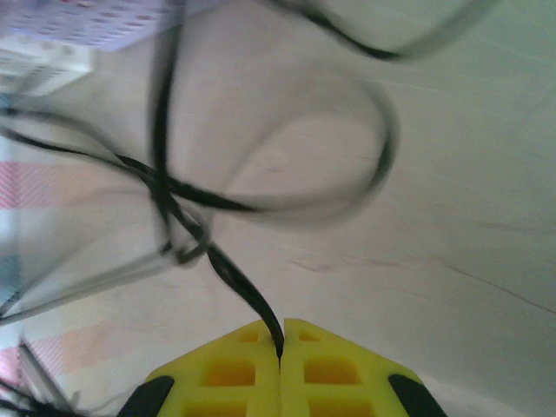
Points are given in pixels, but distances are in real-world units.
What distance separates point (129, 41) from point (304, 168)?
19.0cm

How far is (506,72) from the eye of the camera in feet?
0.332

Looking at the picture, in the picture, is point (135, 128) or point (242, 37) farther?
point (135, 128)

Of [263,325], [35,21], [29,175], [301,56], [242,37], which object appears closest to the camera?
[263,325]

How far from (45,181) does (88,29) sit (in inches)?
12.20

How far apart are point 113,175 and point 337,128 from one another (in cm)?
23.2

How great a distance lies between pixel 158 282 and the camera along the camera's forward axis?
9.95 inches

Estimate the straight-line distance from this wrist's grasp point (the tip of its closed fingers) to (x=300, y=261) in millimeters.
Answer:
68

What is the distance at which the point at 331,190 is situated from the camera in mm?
145

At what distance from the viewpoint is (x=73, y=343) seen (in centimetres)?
40.6

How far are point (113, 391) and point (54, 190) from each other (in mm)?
261

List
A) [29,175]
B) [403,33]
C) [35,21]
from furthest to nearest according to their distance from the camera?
[29,175], [35,21], [403,33]

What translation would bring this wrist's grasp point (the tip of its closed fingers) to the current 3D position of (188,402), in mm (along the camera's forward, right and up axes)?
(-34, -16, 2)

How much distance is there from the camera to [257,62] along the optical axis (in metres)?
0.173

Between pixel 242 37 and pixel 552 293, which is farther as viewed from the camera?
pixel 242 37

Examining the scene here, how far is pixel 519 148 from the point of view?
0.100m

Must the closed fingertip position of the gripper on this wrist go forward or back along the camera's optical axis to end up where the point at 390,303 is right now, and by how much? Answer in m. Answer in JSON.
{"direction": "forward", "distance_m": 0.036}

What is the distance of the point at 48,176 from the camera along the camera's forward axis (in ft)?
1.481

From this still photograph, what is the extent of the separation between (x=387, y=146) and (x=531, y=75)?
0.046 metres

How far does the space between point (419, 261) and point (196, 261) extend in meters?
0.140

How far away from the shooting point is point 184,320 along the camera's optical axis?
0.231 meters

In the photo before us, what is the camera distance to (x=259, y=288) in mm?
179

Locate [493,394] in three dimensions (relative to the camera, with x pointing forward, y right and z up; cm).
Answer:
(10.7, 6.9, -5.9)

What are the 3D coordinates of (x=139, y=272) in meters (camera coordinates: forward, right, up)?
(0.274, -0.108, -0.050)

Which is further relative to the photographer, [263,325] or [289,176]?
[289,176]

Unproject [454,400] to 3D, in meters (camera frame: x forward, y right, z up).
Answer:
(0.115, 0.061, -0.065)

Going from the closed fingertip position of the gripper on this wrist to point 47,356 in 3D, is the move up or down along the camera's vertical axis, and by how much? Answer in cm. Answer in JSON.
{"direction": "down", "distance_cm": 18.0}
